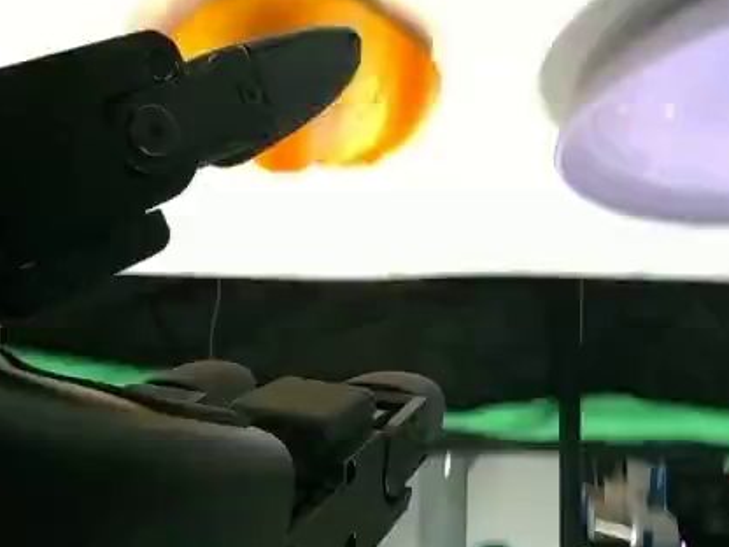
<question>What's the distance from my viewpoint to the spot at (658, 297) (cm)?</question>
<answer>86.4</answer>
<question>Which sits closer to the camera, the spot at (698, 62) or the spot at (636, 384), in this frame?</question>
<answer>spot at (698, 62)</answer>
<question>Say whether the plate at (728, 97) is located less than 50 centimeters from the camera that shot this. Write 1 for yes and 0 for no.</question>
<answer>1</answer>
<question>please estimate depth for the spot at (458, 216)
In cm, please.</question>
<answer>41.5</answer>
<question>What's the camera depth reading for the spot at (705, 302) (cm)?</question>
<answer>86.3</answer>
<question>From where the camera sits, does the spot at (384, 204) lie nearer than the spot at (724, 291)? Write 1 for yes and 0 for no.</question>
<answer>1</answer>
